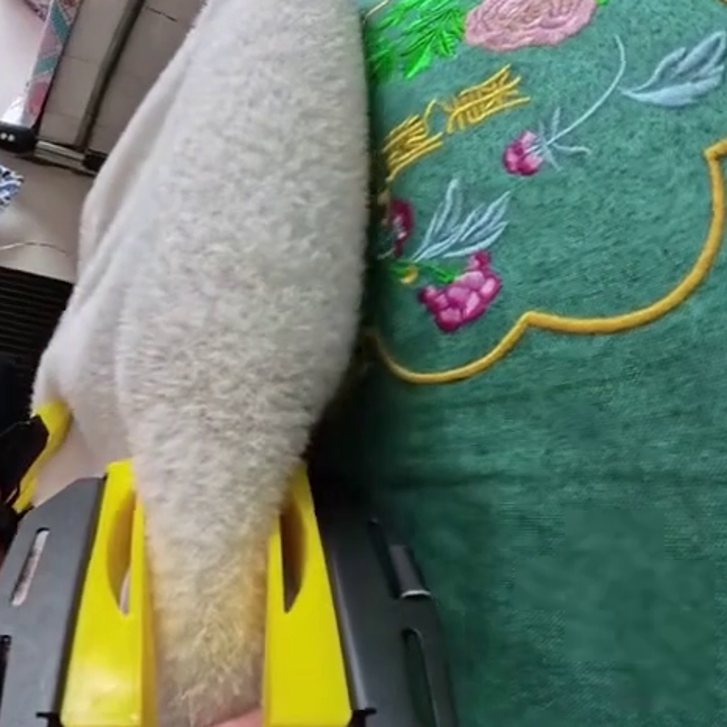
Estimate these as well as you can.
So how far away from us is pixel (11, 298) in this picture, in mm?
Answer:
Around 921 millimeters.
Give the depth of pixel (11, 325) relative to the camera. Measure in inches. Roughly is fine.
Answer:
Around 36 inches.
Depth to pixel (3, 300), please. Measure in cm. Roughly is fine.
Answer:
Around 90 centimeters.
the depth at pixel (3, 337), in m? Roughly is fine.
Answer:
Around 0.88 meters.
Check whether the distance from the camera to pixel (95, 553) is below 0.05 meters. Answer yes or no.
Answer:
No.
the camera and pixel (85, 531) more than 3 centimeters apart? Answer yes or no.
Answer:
Yes.
